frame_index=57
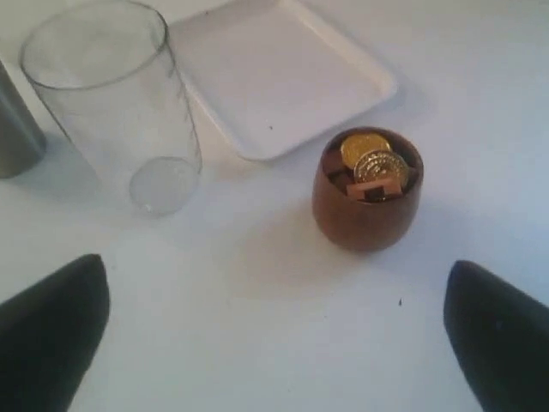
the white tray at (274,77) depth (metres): 0.442
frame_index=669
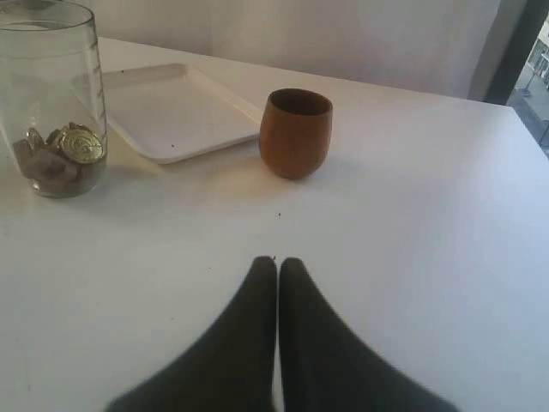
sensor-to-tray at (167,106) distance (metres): 0.548
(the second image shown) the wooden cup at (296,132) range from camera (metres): 0.401
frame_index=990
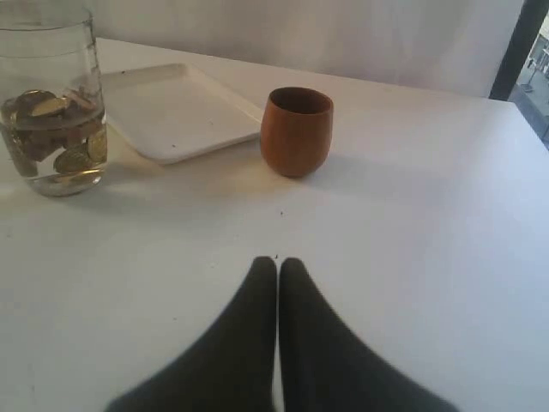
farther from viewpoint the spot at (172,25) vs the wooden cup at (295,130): spot at (172,25)
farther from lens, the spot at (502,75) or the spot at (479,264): spot at (502,75)
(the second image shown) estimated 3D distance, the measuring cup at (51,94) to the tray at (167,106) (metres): 0.232
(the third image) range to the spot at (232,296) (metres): 0.309
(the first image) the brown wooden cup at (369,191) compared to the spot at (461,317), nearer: spot at (461,317)
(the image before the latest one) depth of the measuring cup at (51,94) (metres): 0.321
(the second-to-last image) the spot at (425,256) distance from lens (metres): 0.372
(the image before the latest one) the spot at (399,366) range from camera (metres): 0.280
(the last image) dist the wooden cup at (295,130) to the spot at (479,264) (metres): 0.200
